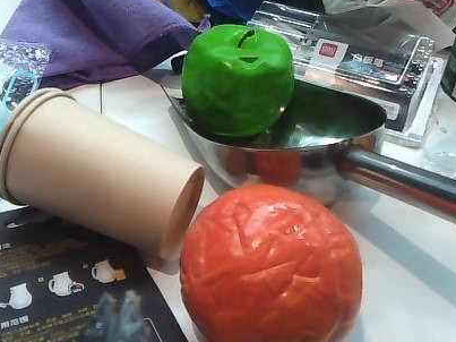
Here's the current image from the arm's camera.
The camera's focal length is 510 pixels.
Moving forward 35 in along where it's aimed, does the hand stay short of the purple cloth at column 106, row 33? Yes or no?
No.
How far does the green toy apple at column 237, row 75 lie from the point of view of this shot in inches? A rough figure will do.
Around 13 in.
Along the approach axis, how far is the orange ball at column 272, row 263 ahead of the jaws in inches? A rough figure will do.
Around 3 in.
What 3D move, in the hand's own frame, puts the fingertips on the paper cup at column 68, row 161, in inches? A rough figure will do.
2 in left, then 3 in down, then 6 in forward.
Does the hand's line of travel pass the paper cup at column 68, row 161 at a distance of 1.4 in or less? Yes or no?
No.
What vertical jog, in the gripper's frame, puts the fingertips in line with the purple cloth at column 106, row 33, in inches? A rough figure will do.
3 in down.
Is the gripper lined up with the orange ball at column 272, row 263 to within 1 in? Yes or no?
No.
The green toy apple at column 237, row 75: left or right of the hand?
Right.
